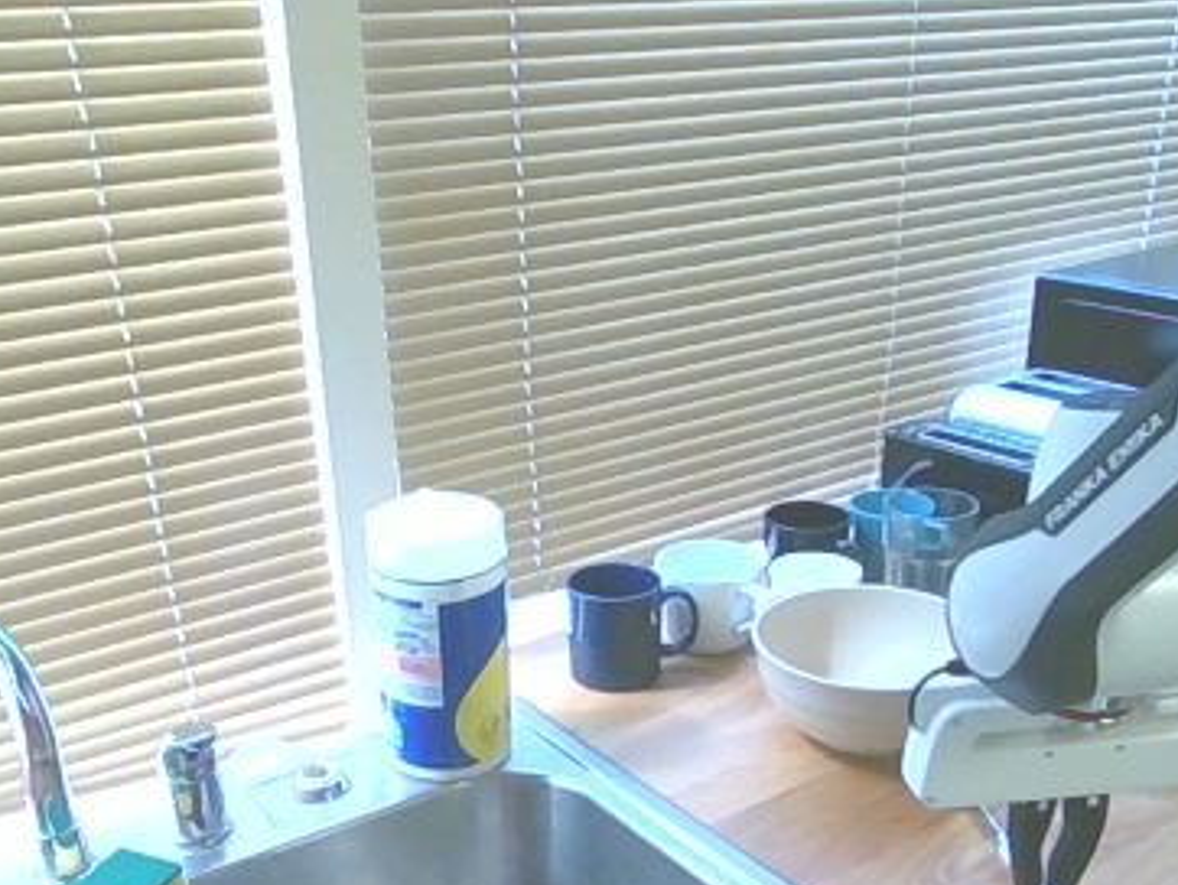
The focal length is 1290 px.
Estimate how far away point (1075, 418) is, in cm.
69.0
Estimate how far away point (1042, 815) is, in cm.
80.7
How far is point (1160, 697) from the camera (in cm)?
74.6
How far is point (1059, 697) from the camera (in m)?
0.614
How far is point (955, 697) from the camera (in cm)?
76.7
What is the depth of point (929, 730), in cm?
77.0
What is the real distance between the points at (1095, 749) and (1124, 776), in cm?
2.9
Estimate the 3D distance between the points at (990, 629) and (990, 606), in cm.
1.1
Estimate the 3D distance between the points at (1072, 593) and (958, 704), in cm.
19.7
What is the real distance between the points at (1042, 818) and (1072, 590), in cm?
28.4
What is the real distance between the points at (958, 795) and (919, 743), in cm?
4.4
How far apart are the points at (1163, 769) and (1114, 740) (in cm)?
4.1
